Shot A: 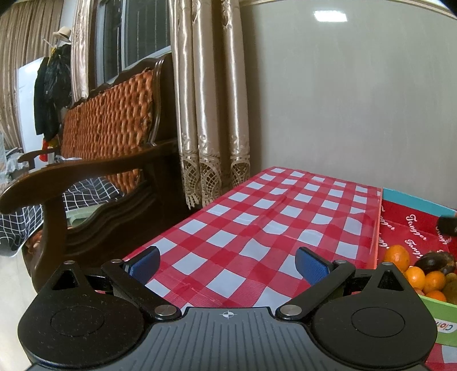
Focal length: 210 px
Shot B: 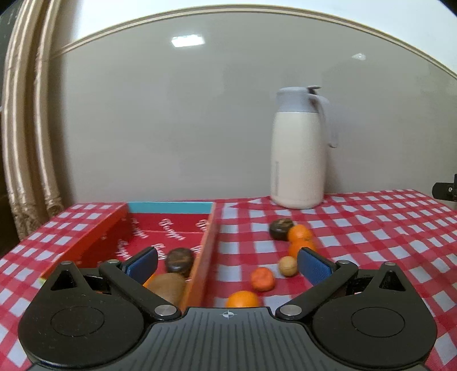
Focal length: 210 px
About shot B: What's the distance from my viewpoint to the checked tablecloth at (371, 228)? 13.4 inches.
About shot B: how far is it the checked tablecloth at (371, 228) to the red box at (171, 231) Approximately 14.9 inches.
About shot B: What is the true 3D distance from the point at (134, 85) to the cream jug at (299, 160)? It's about 18.7 inches.
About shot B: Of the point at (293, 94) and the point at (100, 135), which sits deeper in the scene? The point at (100, 135), by depth.
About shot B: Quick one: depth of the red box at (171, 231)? It's about 14.6 inches away.
